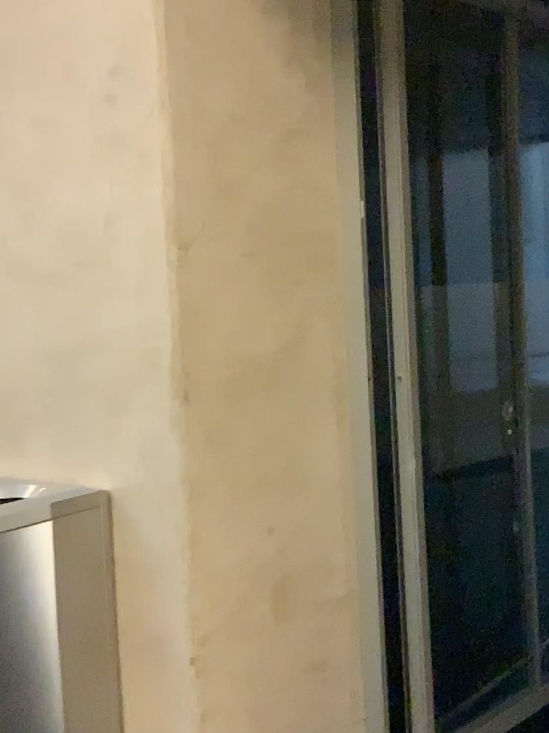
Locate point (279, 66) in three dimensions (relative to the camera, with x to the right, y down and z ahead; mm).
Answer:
(14, -846, 2852)

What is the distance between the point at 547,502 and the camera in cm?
383

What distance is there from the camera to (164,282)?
8.61ft

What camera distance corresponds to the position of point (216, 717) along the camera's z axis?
2.79m

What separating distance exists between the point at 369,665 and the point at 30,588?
105 centimetres

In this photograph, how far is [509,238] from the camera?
11.3 ft

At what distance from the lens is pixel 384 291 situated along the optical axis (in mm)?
3059

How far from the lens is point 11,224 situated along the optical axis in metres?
3.02

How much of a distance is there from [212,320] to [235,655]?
93 centimetres

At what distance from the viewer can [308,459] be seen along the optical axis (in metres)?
2.97

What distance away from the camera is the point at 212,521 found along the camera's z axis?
277 centimetres

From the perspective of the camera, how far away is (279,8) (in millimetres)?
2849

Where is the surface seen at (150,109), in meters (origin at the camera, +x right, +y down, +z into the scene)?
(-0.32, -0.66, 2.61)

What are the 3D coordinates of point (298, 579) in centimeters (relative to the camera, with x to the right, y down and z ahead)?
(7, 61, 295)

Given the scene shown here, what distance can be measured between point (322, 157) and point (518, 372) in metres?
1.12

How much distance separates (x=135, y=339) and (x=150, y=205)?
1.18 ft
